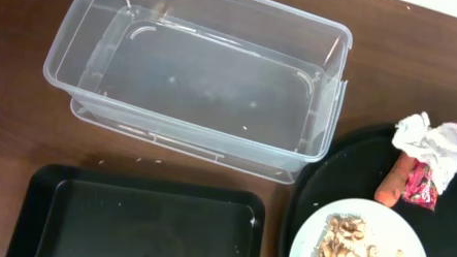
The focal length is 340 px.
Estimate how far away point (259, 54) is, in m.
0.504
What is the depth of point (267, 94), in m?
0.491
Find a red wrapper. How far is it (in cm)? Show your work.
Location: (421, 194)
Endpoints: (417, 204), (429, 168)
Size in the image = √((429 - 417)² + (204 - 168)²) = 38 px
Actual size ≈ 5.4 cm
Depth = focal length × actual size / size in the image = 340 × 5.4 / 38 = 48.3 cm
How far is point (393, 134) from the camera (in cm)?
49.5
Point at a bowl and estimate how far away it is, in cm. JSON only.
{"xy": [387, 225], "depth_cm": 45.0}
